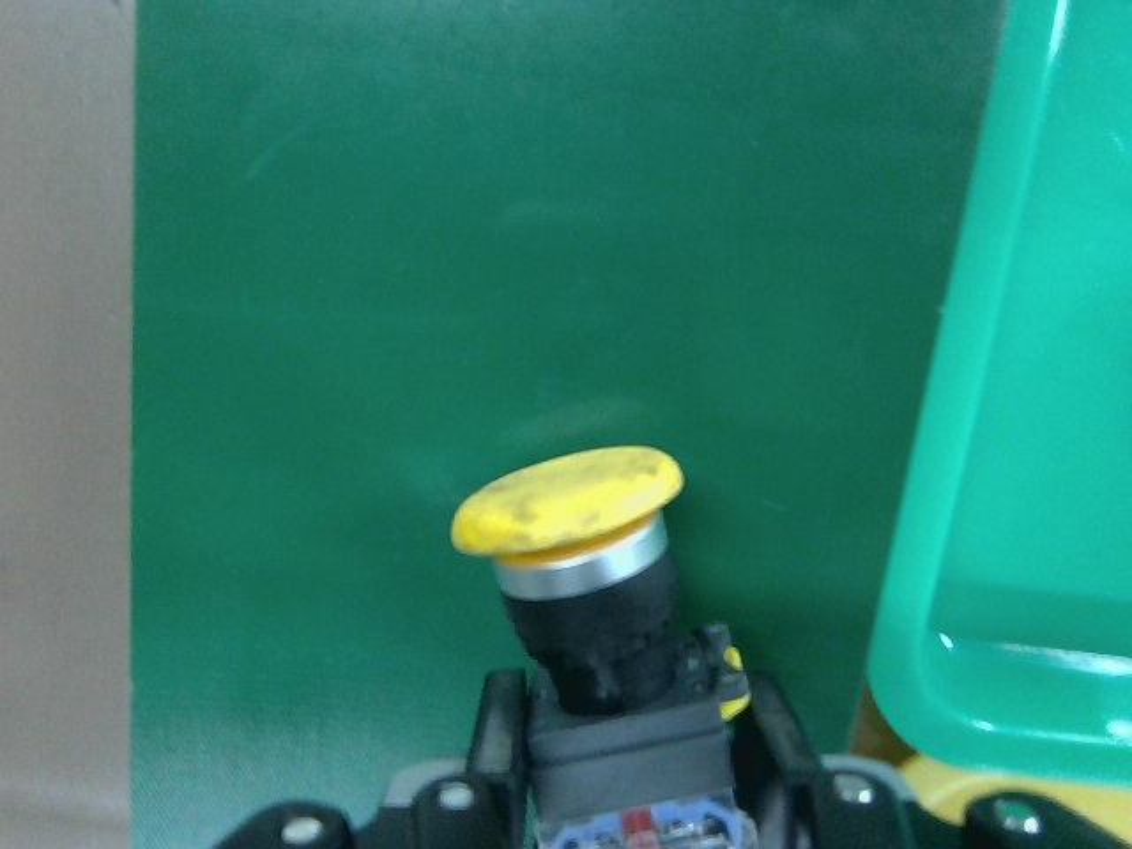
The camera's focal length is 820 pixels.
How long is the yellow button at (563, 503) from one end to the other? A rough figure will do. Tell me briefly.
I'd say 0.04 m.
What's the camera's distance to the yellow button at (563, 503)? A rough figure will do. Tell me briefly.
Roughly 0.14 m.
